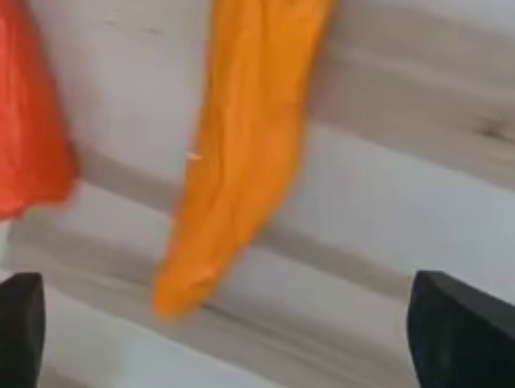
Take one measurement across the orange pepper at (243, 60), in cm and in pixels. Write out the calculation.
Physical size ≈ 2.7 cm
Edges: (207, 52), (309, 75)
Size in the image = √((309 - 207)² + (75 - 52)²) = 105 px
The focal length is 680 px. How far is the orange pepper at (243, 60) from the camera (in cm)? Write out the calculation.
Distance from the camera = focal length × physical size / size in the image = 680 × 2.7 / 105 = 17.5 cm
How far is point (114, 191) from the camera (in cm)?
22.6
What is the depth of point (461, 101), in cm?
18.7
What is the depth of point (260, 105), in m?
0.18
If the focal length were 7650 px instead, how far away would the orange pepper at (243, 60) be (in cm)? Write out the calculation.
Distance from the camera = focal length × physical size / size in the image = 7650 × 2.7 / 105 = 196.7 cm
